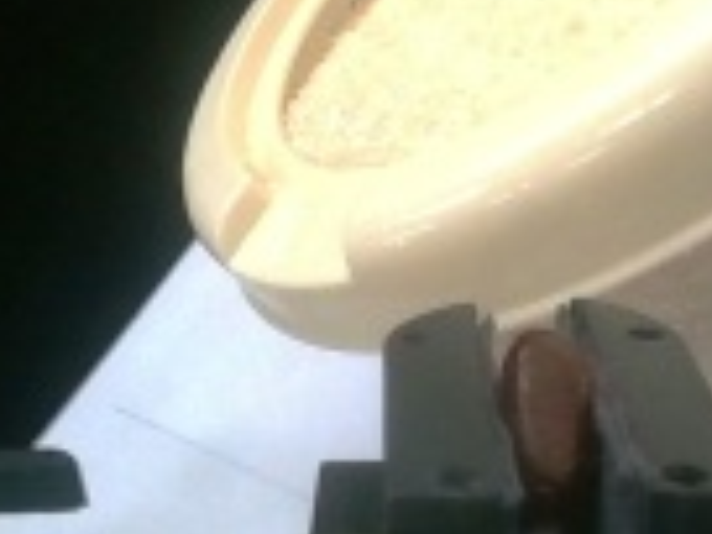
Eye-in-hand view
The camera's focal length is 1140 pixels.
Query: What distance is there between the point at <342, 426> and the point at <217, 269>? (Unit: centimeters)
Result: 18.3 centimeters
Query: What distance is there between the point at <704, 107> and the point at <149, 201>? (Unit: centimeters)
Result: 122.9 centimeters
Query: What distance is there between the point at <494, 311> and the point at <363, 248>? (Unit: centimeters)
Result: 2.3 centimeters
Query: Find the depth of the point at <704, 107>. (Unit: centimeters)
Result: 15.6 centimeters
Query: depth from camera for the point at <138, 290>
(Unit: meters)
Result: 1.355 meters
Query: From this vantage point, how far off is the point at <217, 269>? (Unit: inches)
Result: 23.1 inches
